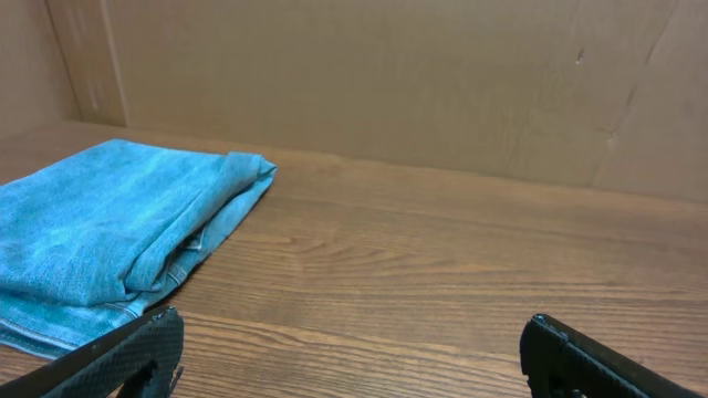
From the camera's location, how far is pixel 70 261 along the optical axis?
0.876 ft

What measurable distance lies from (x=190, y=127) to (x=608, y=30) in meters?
0.673

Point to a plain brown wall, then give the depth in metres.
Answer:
(386,76), 0.562 metres

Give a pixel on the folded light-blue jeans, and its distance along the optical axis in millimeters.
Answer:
[111,231], 299 millimeters

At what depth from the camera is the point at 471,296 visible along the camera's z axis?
1.166 feet

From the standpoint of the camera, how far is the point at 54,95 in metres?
0.599

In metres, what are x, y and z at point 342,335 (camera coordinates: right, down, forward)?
(-0.011, 0.113, 0.299)

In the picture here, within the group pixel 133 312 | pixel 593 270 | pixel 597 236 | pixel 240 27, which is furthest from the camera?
pixel 240 27

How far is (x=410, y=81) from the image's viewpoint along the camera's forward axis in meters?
0.563

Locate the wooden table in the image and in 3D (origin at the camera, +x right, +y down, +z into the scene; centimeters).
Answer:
(444, 275), at (9.4, 8.0, 37.8)

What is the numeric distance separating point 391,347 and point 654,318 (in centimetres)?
27.6

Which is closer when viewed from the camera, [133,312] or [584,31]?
[133,312]

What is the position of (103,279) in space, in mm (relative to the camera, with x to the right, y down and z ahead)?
(-182, 57, 257)

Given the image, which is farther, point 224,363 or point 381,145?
point 381,145

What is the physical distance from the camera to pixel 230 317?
0.302 meters

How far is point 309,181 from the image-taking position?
531mm

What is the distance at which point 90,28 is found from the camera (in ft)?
1.841

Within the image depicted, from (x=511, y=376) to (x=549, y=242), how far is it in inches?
9.02

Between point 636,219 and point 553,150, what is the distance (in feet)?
0.517

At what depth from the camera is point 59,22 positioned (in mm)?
562
